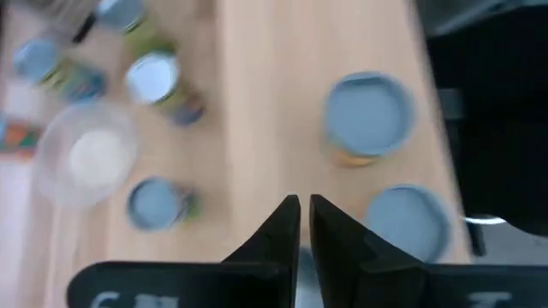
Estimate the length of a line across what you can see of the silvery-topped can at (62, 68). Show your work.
Actual size ≈ 5.6 cm
Edge pixels: (51, 90), (69, 57)
Size in pixels = sqrt((69 - 51)^2 + (90 - 57)^2) = 38 px
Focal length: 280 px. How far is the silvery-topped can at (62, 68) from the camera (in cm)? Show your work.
Distance = focal length * actual size / size in pixels = 280 * 5.6 / 38 = 41.3 cm
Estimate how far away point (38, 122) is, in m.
0.468
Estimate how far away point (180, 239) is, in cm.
40.3
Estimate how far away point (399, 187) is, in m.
0.218
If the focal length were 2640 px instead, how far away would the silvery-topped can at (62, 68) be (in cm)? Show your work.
Distance = focal length * actual size / size in pixels = 2640 * 5.6 / 38 = 389.1 cm
